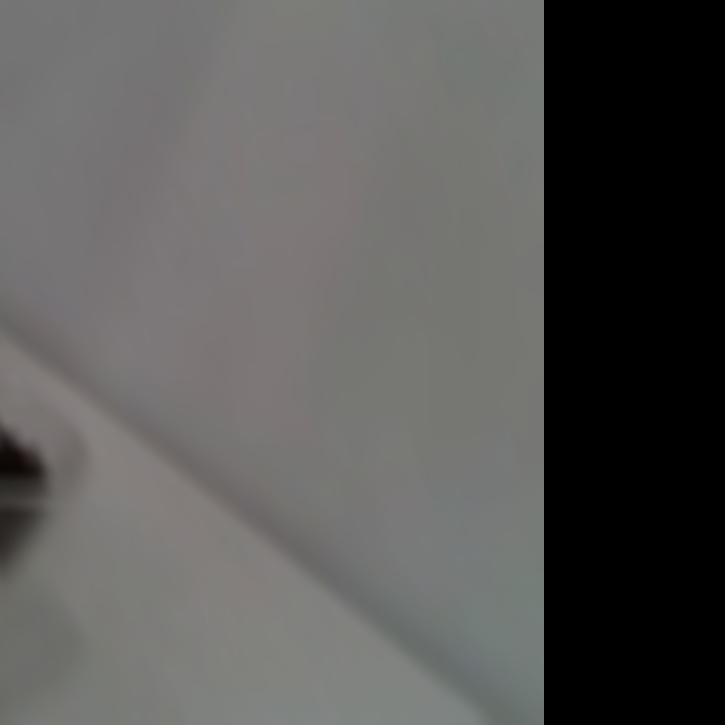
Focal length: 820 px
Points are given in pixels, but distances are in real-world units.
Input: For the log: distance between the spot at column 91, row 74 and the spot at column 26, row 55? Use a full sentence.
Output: The distance from the spot at column 91, row 74 to the spot at column 26, row 55 is 5.4 centimeters.
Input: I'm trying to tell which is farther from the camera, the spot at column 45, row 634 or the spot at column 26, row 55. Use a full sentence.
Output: Of the spot at column 45, row 634 and the spot at column 26, row 55, the one sitting further away is the spot at column 26, row 55.
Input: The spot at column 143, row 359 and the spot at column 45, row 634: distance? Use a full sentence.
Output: Measured in 3D, the distance from the spot at column 143, row 359 to the spot at column 45, row 634 is 26.1 centimeters.
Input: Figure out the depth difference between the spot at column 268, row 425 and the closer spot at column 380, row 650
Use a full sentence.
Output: The offset in depth of the spot at column 268, row 425 relative to the spot at column 380, row 650 is 9.4 centimeters.
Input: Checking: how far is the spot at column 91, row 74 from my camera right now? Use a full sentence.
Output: The range from the camera to the spot at column 91, row 74 is 54.4 centimeters.
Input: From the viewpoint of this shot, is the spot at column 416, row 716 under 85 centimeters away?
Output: yes
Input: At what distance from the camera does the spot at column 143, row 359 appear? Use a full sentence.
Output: Along the camera's viewing axis, the spot at column 143, row 359 is 54.6 centimeters out.
